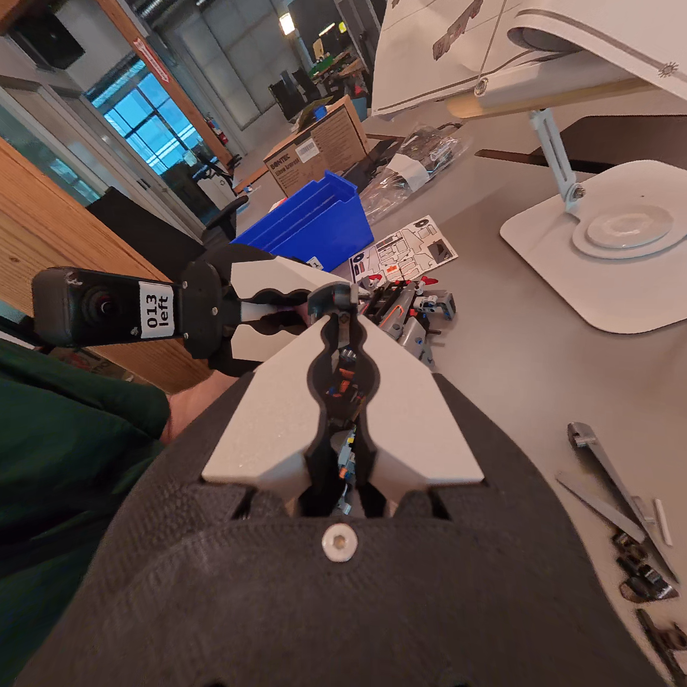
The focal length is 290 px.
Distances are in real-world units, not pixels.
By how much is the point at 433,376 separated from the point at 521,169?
51.8cm

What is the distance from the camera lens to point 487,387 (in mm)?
272

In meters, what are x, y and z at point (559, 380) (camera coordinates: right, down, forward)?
(0.183, 0.031, 0.244)

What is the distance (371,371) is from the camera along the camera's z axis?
0.322 feet

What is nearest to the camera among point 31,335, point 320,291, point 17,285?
point 320,291

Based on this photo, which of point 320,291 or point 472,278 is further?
point 472,278

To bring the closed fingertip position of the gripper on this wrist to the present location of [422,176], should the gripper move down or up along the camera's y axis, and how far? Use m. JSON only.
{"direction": "up", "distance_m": 0.302}

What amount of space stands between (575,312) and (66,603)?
485 millimetres

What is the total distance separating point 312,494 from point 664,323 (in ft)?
1.057

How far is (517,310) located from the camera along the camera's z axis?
1.003ft

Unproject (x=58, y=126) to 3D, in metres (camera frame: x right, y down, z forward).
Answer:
(-3.364, -2.560, 3.406)

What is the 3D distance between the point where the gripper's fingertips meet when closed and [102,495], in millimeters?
312

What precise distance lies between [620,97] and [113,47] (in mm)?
6474

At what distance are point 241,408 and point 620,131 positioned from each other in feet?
1.947

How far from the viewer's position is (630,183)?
12.75 inches

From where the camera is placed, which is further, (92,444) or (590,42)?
(92,444)

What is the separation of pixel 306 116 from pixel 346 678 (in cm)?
104.2

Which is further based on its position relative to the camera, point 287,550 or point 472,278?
point 472,278

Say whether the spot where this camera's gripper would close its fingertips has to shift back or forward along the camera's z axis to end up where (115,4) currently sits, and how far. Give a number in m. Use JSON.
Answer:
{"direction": "forward", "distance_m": 3.058}

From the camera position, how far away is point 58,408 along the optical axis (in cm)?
29.2

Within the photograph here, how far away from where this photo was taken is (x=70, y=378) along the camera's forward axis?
34.0 cm

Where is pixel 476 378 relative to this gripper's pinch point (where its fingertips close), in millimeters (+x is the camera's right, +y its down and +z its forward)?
(130, 49, 130)

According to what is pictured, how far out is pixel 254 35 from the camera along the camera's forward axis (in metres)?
4.990

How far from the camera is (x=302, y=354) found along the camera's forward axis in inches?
4.02

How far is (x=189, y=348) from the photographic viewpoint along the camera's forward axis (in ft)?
0.741

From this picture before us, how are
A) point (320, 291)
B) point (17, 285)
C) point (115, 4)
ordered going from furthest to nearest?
point (115, 4)
point (17, 285)
point (320, 291)

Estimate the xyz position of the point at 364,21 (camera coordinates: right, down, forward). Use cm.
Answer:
(9.1, -137.0, 122.7)
